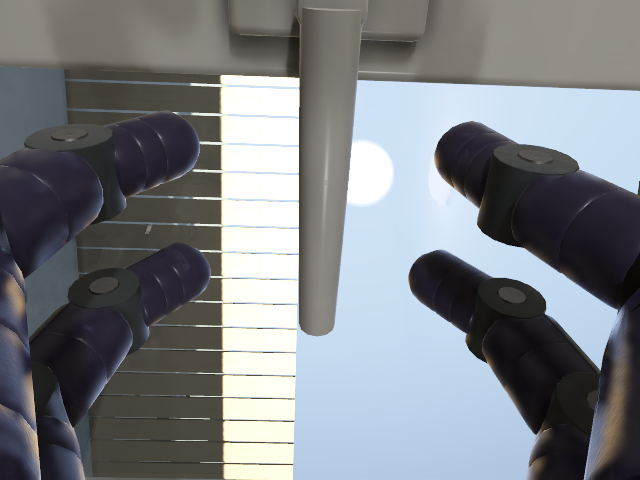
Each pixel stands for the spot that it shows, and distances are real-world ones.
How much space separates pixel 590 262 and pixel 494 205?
0.03 metres

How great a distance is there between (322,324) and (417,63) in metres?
0.11

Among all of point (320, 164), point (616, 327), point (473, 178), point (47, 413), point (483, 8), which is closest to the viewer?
point (616, 327)

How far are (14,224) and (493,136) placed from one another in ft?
0.37

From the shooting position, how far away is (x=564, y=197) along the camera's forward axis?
0.329 ft

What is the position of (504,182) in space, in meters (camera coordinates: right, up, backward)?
(0.043, 0.013, -0.112)

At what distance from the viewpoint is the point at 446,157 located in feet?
0.44

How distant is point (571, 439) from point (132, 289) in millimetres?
114

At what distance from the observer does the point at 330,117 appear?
0.476ft

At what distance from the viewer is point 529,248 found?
11.0 centimetres

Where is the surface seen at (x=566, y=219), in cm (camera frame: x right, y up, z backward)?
(5.0, 0.4, -9.8)

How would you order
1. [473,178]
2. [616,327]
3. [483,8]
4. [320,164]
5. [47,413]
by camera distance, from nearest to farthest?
[616,327] → [47,413] → [473,178] → [320,164] → [483,8]

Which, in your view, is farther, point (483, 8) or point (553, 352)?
point (483, 8)

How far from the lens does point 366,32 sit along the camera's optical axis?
171 mm

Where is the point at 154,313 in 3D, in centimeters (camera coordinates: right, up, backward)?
(-4.9, -2.2, -14.4)

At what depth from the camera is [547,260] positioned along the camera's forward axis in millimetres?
105

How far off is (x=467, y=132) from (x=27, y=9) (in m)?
0.16

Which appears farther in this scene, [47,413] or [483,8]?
[483,8]

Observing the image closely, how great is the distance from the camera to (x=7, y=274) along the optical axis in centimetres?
7.5

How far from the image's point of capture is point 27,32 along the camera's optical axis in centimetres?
17.9

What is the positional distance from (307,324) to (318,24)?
11.1 cm

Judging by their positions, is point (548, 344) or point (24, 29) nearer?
point (548, 344)

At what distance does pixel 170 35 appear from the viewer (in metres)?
0.18
